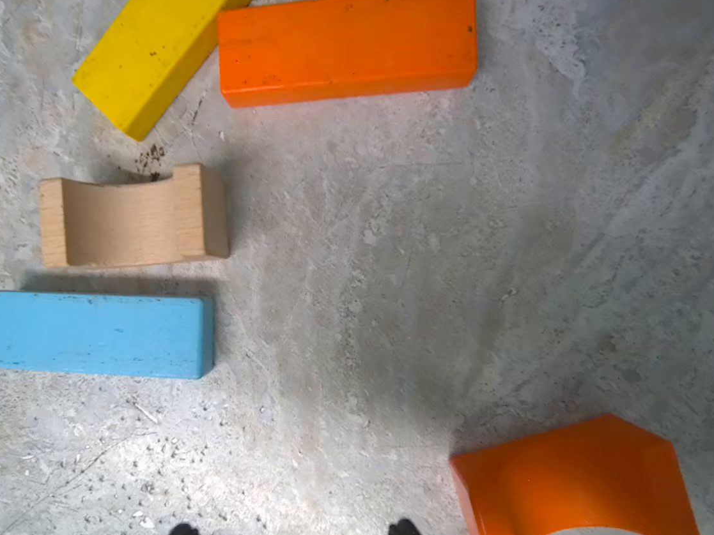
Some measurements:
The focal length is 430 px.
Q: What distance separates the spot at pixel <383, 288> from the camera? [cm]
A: About 16.9 cm.
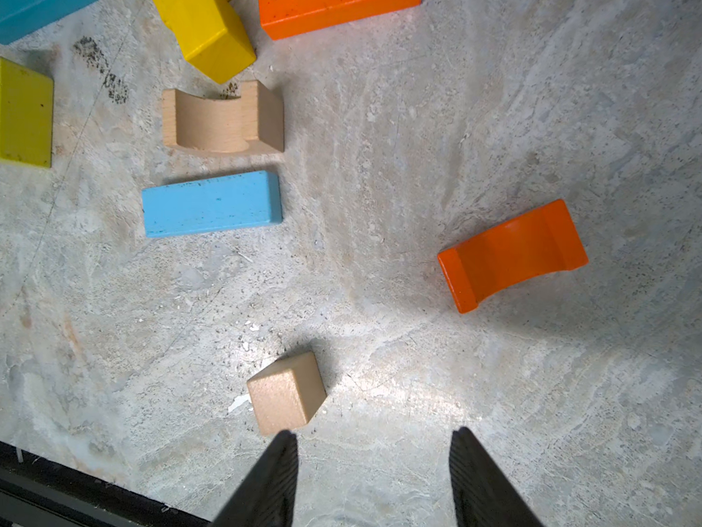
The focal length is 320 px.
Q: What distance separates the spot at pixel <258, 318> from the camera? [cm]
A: About 20.5 cm.
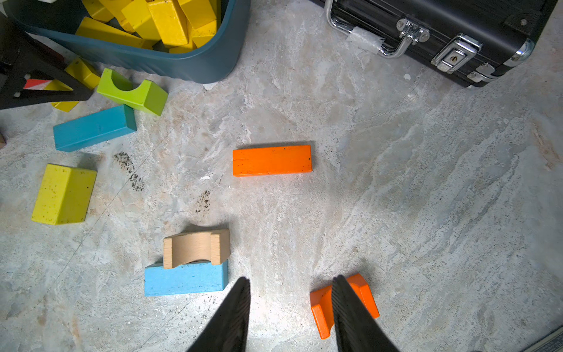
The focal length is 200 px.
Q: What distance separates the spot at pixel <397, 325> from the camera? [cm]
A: About 21.4 cm.
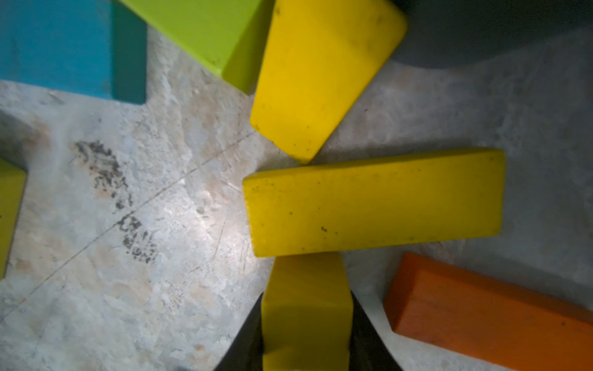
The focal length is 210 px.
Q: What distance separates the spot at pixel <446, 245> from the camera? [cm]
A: About 9.2 cm.
